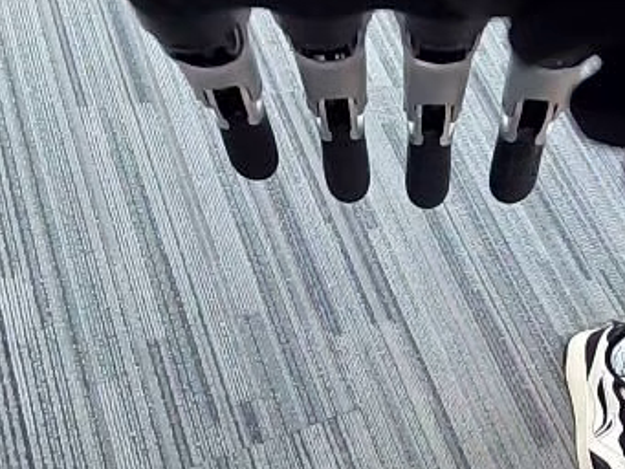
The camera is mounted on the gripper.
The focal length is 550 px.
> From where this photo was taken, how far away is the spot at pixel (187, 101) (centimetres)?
Estimated at 79.4 cm.
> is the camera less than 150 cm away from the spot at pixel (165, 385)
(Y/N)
Y
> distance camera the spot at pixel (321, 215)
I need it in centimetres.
Roughly 74.8 cm from the viewpoint.
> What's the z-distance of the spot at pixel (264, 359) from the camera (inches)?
Somewhere near 24.7 in.
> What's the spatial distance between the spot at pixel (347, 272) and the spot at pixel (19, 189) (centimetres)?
About 36.9 cm, straight-line.
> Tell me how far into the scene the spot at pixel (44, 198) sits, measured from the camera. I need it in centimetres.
Close to 67.9 cm.
